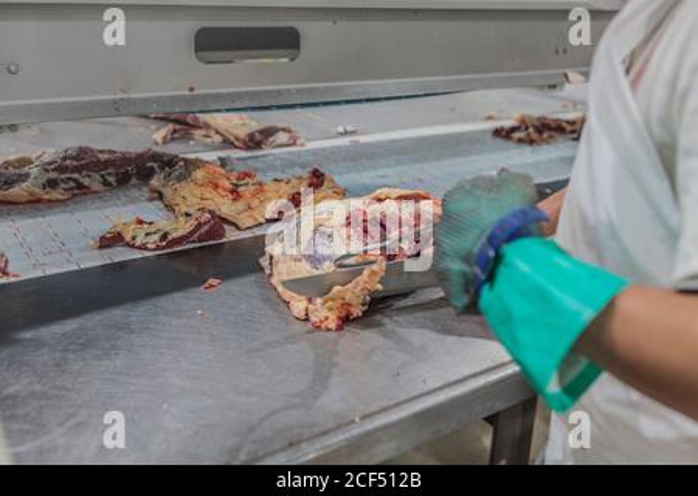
[INFO] the green rubber glove at (521,282) depth from viewpoint: 0.829 m
[INFO] the meat scrap at (326,256) depth from viewpoint: 1.173 m
[INFO] the table leg at (512,433) depth from viewpoint: 1.289 m
[INFO] point (641,324) depth from viewpoint: 0.795 m
[INFO] point (369,219) depth from viewpoint: 1.234 m
